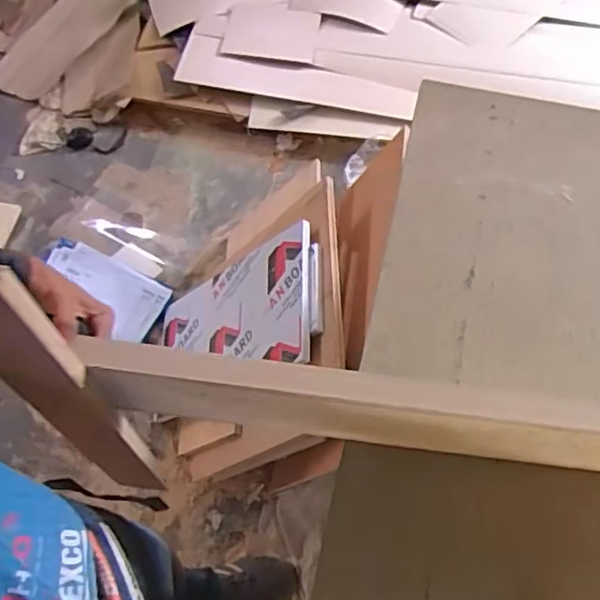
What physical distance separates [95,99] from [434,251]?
1444mm

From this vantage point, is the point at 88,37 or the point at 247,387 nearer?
the point at 247,387

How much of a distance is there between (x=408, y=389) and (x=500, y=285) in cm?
25.4

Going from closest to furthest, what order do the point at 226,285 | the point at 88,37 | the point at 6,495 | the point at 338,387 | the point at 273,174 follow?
the point at 6,495 < the point at 338,387 < the point at 226,285 < the point at 273,174 < the point at 88,37

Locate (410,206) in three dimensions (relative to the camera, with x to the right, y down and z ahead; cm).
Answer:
(14.5, -12.1, 78.8)

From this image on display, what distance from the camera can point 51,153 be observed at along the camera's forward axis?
1814mm

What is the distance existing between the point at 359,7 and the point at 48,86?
3.131 feet

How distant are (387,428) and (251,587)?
806 mm

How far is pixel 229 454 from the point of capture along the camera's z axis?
128.4 centimetres

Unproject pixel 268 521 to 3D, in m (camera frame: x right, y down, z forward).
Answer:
(-0.067, 0.494, 1.344)

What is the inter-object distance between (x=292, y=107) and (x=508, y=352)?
1.29 meters

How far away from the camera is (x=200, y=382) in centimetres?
58.1

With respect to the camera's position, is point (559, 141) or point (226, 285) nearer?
point (559, 141)

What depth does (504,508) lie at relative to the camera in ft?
2.08

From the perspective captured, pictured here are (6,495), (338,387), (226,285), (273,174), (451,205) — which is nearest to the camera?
(6,495)

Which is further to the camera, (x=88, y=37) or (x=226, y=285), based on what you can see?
(x=88, y=37)

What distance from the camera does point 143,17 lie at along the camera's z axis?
6.643 feet

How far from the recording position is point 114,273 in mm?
1608

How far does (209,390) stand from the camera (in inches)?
23.20

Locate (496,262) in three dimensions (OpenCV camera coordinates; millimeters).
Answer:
(252, -48, 755)

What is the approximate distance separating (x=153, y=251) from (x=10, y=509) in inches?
52.09

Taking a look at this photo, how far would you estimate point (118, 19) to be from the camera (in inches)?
81.52

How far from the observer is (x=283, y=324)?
1201 mm
